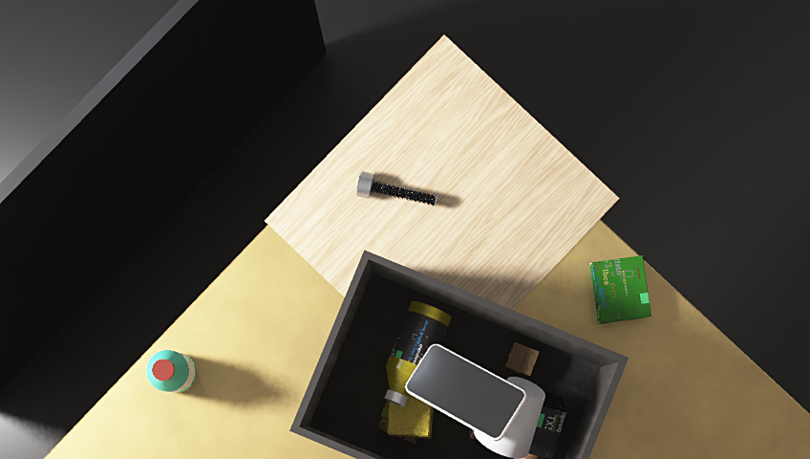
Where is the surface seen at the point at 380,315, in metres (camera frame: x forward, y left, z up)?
(2.546, 0.035, -0.124)

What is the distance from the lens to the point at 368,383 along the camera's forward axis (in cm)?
253.5

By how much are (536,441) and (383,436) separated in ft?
0.79

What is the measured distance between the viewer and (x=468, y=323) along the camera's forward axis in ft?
8.35

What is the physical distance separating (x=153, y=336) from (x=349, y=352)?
98.5 cm

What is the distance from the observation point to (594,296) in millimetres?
2550

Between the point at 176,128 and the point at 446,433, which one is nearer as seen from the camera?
the point at 446,433

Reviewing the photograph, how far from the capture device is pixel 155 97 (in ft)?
8.80

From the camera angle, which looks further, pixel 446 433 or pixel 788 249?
pixel 788 249

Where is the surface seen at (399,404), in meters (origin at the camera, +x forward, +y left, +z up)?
(2.398, 0.007, -0.239)

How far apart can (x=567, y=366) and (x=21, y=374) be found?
1.33 metres

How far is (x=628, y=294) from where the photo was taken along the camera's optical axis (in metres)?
2.52

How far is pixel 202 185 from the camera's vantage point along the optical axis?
346.6 centimetres

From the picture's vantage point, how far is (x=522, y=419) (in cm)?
232.6

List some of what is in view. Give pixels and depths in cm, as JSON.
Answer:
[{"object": "box", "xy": [620, 290], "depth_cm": 252.3}, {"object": "bottle", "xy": [171, 371], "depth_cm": 240.4}]

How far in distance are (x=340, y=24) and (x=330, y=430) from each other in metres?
1.20

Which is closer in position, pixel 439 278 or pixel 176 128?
pixel 439 278

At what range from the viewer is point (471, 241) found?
2.56 metres
